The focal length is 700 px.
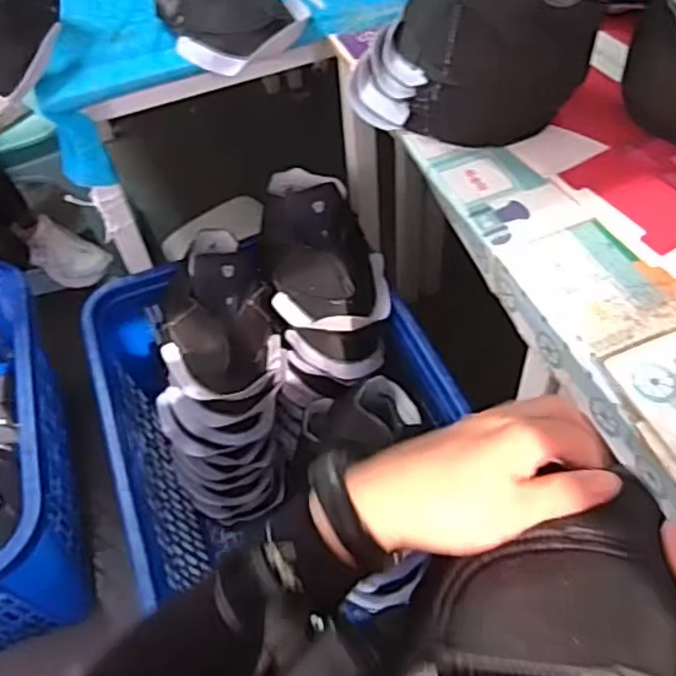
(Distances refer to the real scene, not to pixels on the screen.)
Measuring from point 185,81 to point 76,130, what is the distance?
0.564ft

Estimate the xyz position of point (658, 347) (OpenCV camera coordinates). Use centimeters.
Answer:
(29.1, 0.6, 64.0)

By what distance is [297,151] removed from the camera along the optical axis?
7.387 ft

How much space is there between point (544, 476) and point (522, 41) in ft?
1.672

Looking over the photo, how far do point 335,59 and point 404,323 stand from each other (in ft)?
1.428

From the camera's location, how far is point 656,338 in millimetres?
652

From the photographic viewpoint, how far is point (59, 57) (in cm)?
97.5

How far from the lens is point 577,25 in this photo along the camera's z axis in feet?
2.310

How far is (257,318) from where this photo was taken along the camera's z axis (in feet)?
3.833

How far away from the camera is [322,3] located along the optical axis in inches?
41.04

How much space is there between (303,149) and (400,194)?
2.993 feet

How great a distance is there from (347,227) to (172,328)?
0.332m

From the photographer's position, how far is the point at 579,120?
858mm

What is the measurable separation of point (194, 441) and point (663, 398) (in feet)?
2.731

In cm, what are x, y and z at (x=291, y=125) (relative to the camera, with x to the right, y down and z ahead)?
(-15.0, -69.2, 221.7)

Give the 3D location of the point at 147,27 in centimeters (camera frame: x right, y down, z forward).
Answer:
(-28.8, -47.3, 103.0)

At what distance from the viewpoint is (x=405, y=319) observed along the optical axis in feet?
3.848

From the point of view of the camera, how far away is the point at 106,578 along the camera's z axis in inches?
54.08

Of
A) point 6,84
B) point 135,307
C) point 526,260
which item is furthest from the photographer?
point 135,307

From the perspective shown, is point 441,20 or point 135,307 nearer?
point 441,20

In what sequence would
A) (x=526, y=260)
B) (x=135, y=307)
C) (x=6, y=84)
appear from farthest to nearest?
(x=135, y=307)
(x=6, y=84)
(x=526, y=260)

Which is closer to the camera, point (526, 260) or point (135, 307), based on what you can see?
point (526, 260)
